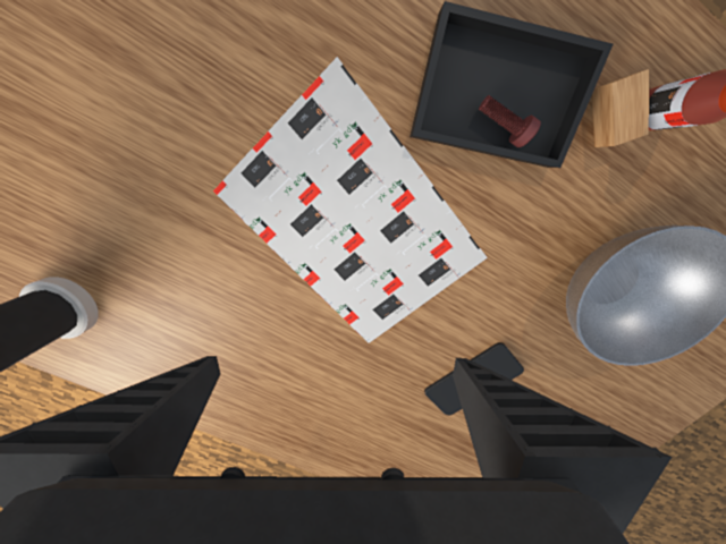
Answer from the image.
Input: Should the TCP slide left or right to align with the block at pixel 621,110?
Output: right
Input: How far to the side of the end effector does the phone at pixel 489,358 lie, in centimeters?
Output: right: 20.4 centimeters
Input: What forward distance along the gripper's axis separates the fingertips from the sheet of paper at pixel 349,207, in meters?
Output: 0.268 meters
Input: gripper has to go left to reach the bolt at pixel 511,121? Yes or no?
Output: no
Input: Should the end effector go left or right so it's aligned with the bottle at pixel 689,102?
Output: right
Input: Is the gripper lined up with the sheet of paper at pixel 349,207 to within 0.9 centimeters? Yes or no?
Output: no
